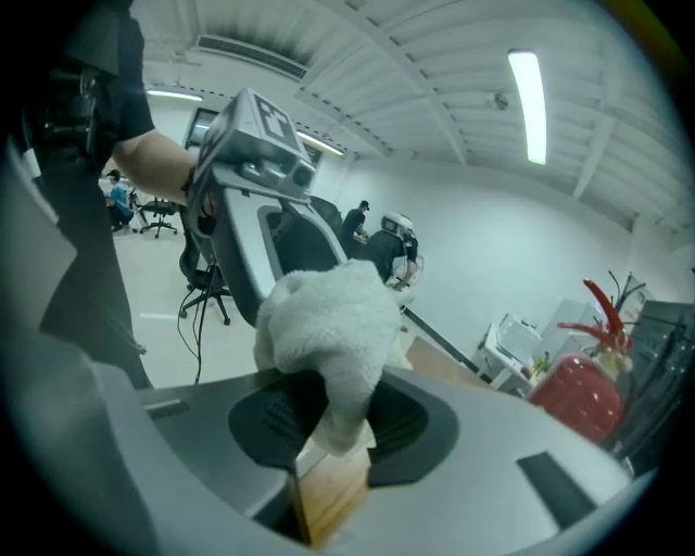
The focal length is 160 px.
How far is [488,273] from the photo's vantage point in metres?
1.74

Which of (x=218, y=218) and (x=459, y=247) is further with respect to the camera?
(x=459, y=247)

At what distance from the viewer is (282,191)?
0.13 metres

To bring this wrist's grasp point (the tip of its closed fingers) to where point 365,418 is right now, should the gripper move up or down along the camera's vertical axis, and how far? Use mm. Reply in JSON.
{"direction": "down", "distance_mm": 36}

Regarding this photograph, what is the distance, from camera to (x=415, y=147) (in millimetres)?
2474

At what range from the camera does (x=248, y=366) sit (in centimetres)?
100.1

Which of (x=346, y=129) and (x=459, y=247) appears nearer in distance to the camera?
(x=459, y=247)

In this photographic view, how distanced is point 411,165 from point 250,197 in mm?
3566

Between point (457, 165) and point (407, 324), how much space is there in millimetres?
2694

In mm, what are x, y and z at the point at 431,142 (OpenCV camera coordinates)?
(1445, -2240, 2106)

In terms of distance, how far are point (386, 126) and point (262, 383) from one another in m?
3.54

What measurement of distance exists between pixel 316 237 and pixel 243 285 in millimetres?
83

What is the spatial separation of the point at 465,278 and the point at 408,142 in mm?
2613

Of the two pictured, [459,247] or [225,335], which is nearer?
[225,335]

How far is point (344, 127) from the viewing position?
247.4 cm

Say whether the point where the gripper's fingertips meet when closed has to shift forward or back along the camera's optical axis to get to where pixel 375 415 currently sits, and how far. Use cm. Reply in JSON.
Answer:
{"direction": "back", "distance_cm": 2.9}

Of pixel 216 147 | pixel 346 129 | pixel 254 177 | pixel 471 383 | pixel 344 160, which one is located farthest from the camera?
pixel 344 160

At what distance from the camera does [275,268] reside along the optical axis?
92 mm

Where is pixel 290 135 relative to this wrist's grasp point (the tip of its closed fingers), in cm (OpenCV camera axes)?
(-4.9, -19.8, 2.6)

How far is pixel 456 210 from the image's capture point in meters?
2.07

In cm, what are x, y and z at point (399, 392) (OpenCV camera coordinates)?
(2.4, 5.2, 6.3)

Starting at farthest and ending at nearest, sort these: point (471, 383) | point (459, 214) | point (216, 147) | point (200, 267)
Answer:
point (459, 214) > point (200, 267) > point (471, 383) > point (216, 147)

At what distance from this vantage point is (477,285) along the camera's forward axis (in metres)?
1.84

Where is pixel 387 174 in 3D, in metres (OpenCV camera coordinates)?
(0.877, -2.148, 3.069)

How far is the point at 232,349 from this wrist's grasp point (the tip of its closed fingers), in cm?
138.0

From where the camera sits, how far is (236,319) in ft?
4.32

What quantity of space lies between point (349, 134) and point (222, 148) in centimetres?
421.7
